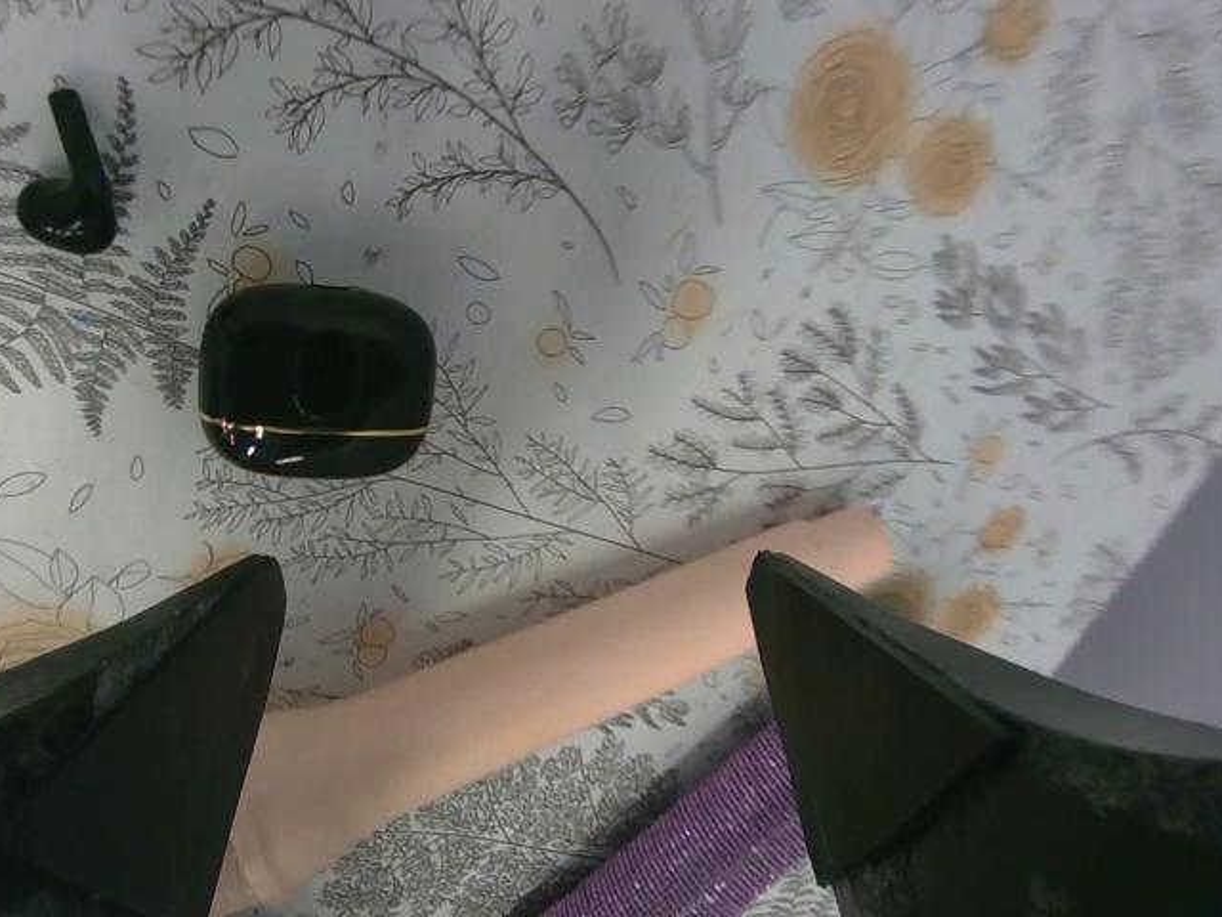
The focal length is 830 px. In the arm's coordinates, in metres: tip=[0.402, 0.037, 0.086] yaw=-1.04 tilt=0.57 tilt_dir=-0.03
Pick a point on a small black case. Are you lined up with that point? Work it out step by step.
Small black case: at (317, 352)
Going straight down, the gripper lands at: (419, 426)
Offset right in the image ≈ -0.027 m
Offset up in the image ≈ 0.027 m
Image right, in the arm's axes = (cos(yaw), sin(yaw)) = (cos(-1.04), sin(-1.04)) = (0.506, -0.862)
Image up, in the arm's axes = (-sin(yaw), cos(yaw)) = (0.862, 0.506)
Move = offset right × image right + offset up × image up = -0.027 × (0.506, -0.862) + 0.027 × (0.862, 0.506) = (0.010, 0.037) m
Target = tip + move = (0.402, 0.037) + (0.010, 0.037) = (0.412, 0.074) m
Distance to move = √(0.010² + 0.037²) = 0.038 m
Lined up (within 0.02 m)? 0.038 ≥ 0.02, so no
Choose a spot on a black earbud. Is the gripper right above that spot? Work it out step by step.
Black earbud: at (63, 205)
Going straight down, the gripper lands at: (419, 426)
Offset right in the image ≈ -0.073 m
Offset up in the image ≈ 0.060 m
Image right, in the arm's axes = (cos(yaw), sin(yaw)) = (cos(-1.04), sin(-1.04)) = (0.506, -0.862)
Image up, in the arm's axes = (-sin(yaw), cos(yaw)) = (0.862, 0.506)
Move = offset right × image right + offset up × image up = -0.073 × (0.506, -0.862) + 0.060 × (0.862, 0.506) = (0.015, 0.093) m
Target = tip + move = (0.402, 0.037) + (0.015, 0.093) = (0.417, 0.130) m
Distance to move = √(0.015² + 0.093²) = 0.094 m
Lined up (within 0.02 m)? 0.094 ≥ 0.02, so no
